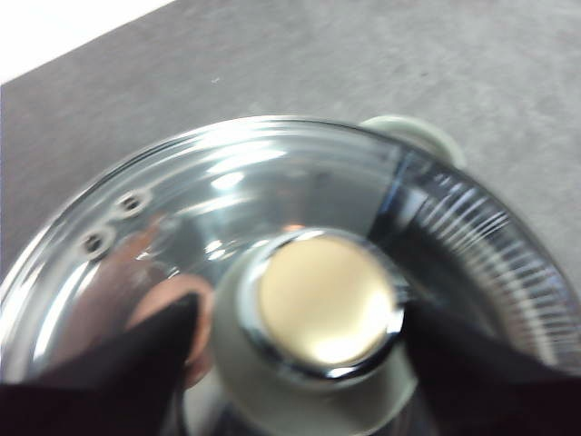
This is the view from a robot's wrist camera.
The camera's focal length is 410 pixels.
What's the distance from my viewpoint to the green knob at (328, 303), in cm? 11.6 cm
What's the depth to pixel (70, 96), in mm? 402 mm
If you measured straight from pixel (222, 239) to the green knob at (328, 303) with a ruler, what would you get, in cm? 11.7 cm
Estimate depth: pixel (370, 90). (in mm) 435 mm
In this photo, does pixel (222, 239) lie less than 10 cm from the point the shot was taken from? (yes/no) No
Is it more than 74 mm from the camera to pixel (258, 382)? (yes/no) Yes
